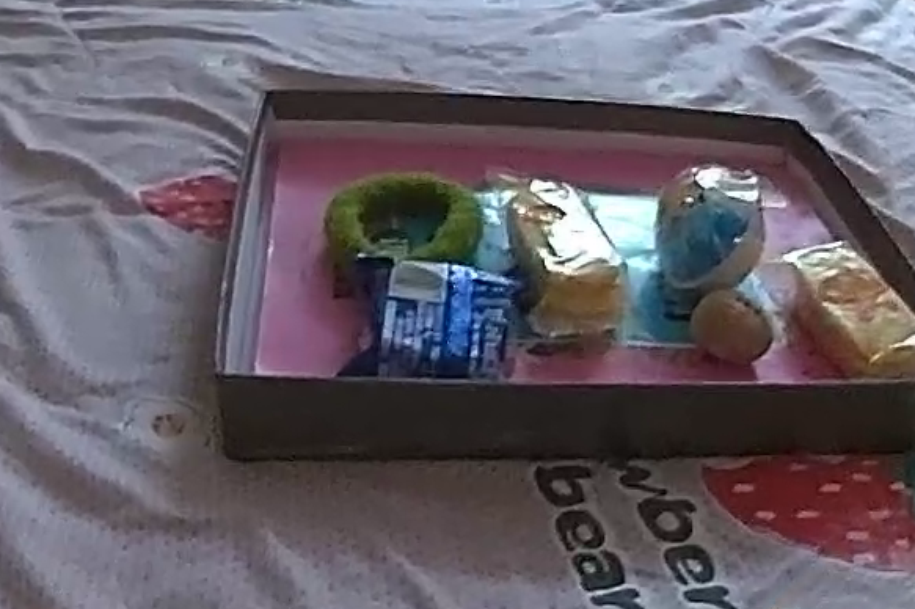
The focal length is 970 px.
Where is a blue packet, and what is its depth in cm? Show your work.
Pixel: (443, 322)
Edge pixels: (367, 316), (513, 332)
Span in pixels = sqrt((513 - 367)^2 + (332 - 316)^2) = 147 px
Physical span: about 5.4 cm
Distance = focal length * physical span / span in pixels = 970 * 5.4 / 147 = 35.6 cm
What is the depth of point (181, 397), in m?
0.362
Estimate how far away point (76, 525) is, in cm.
30.4
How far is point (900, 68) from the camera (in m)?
0.643
